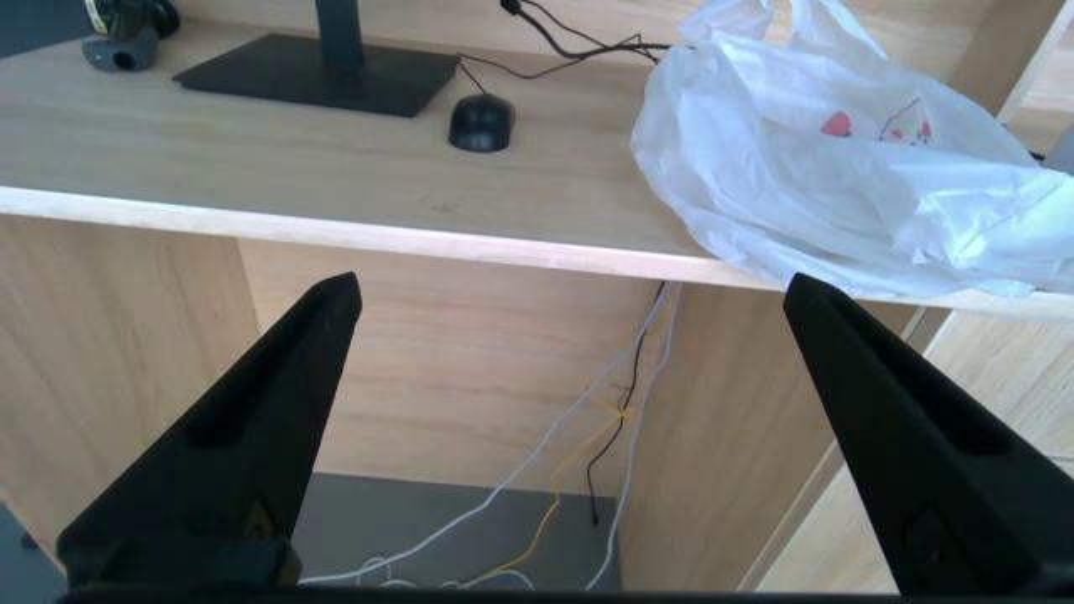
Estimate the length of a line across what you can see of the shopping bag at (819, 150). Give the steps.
Actual size ≈ 24.2 cm
Opposite edges: (631, 150), (1026, 150)
Apparent size = 1026 - 631 = 395 px
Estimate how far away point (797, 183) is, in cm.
26.4
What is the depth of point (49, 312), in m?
0.530
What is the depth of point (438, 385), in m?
1.032
